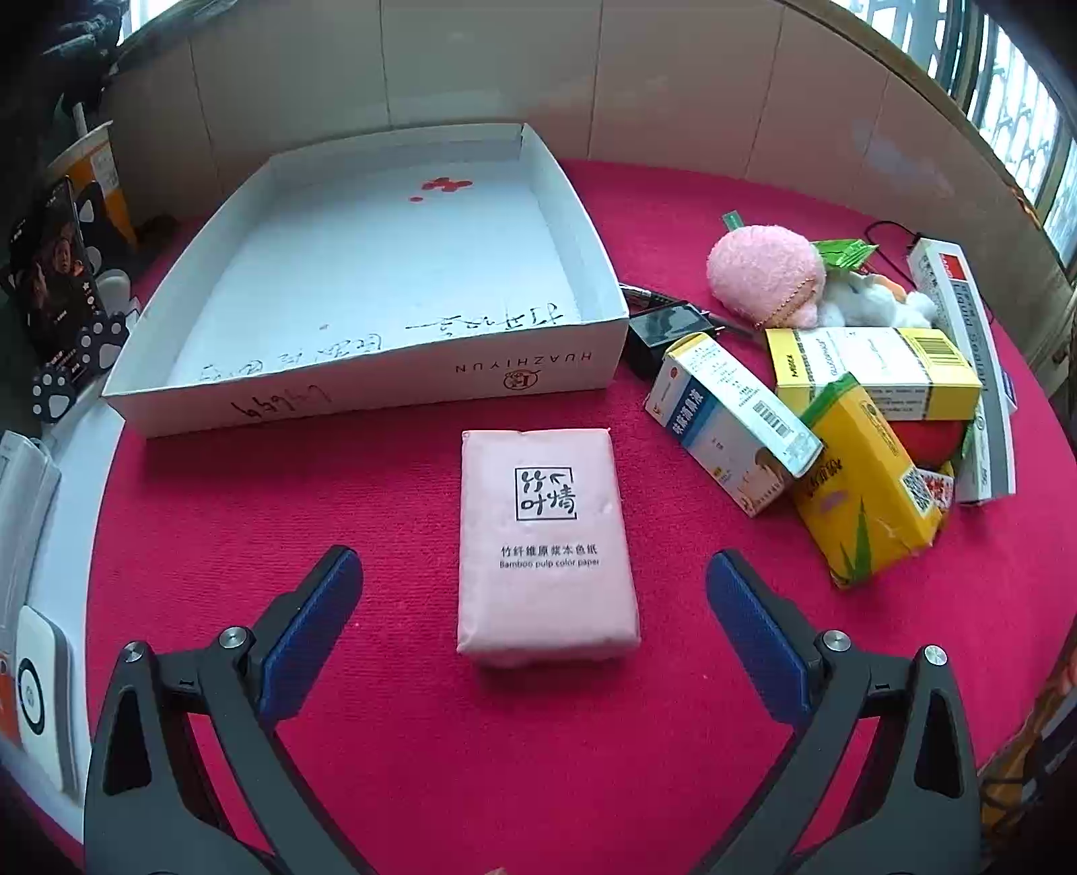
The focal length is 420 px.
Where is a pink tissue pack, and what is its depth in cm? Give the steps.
Location: (547, 539)
Opposite edges: (459, 549), (628, 546)
Apparent size = sqrt((628 - 459)^2 + (549 - 546)^2) = 169 px
True size: about 4.8 cm
Depth = focal length * true size / apparent size = 420 * 4.8 / 169 = 11.9 cm
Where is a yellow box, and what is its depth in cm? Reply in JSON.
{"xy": [876, 367], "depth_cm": 14.2}
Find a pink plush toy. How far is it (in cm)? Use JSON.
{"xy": [768, 273], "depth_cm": 18.2}
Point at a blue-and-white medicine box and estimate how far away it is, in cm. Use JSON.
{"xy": [731, 421], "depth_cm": 13.7}
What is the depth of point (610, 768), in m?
0.100
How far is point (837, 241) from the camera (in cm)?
18.9
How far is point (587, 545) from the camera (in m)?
0.113
